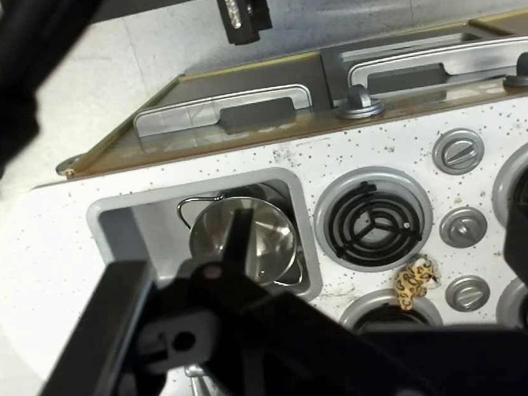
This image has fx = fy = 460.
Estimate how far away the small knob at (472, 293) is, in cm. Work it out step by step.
True size ≈ 4.9 cm
Edges: (446, 293), (489, 293)
Size in the image = 489 − 446 = 43 px
Distance = focal length × true size / size in the image = 460 × 4.9 / 43 = 52.4 cm
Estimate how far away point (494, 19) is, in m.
0.87
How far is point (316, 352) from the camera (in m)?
0.09
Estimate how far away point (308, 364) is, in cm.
8.7
